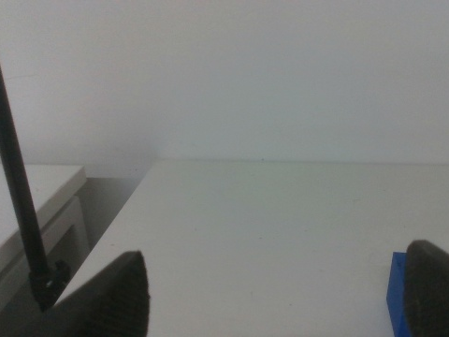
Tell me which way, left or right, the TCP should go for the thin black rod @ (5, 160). left
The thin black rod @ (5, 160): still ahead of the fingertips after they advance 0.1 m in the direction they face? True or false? true
